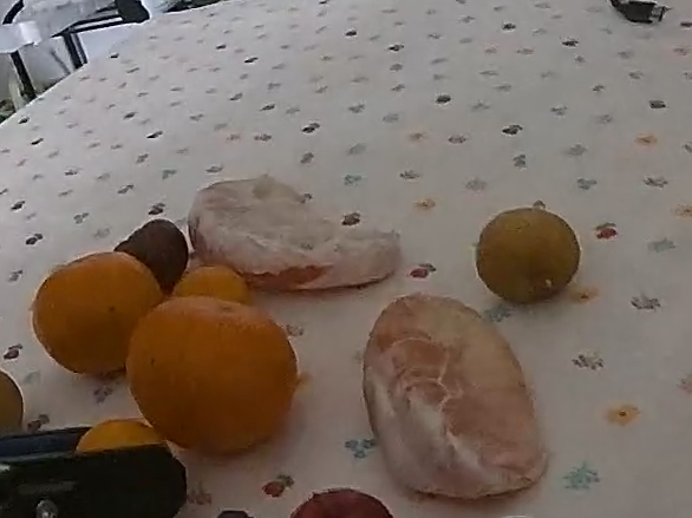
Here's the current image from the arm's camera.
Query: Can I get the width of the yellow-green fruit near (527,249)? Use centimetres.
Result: roughly 2.8 cm
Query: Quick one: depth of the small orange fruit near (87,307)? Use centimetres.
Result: roughly 24.5 cm
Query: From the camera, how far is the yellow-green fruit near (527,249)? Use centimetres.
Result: roughly 23.2 cm
